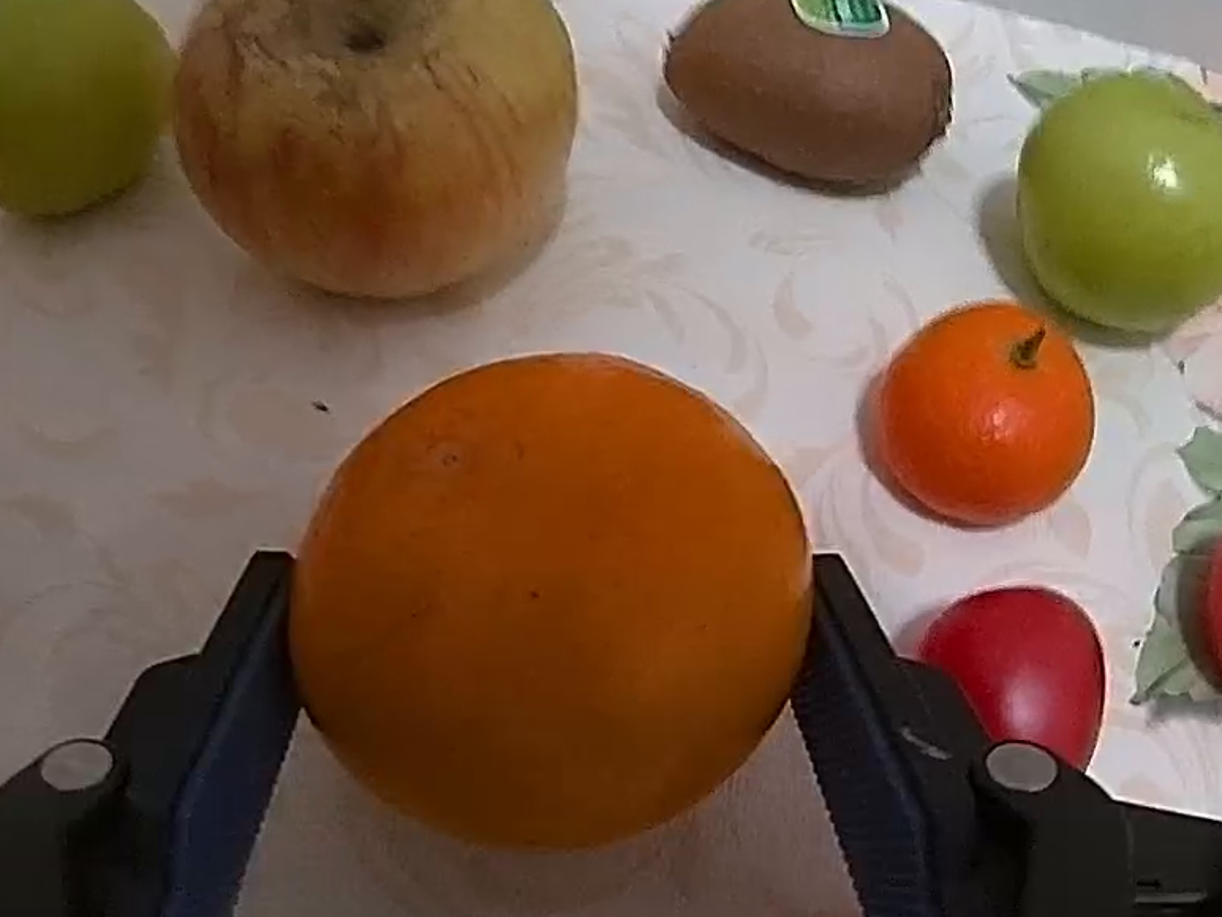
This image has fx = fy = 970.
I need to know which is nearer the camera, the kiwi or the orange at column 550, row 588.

orange

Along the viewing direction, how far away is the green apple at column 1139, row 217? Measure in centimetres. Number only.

15.6

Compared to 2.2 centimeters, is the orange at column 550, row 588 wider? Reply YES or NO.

YES.

